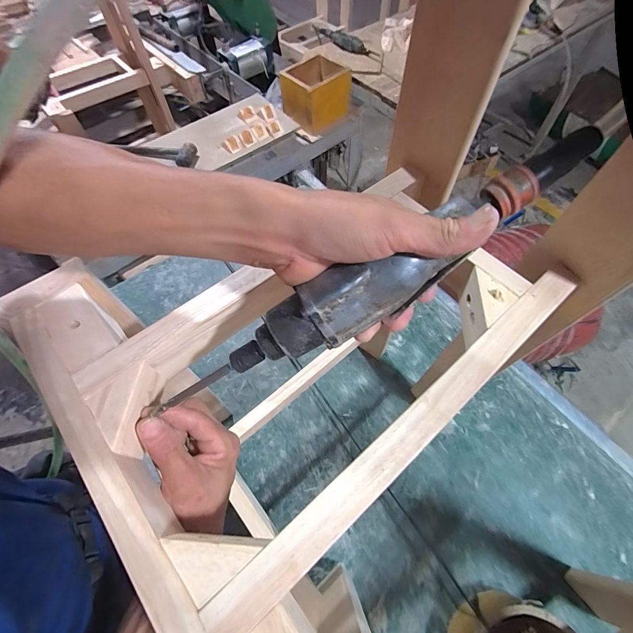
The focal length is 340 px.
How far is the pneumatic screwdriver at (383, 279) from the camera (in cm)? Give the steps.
Edges: (151, 413), (604, 137)
True size across the view ~ 37.6 cm
Apparent size = sqrt((604 - 151)**2 + (413 - 137)**2) = 530 px
Distance from the camera = focal length * true size / apparent size = 340 * 37.6 / 530 = 24.1 cm
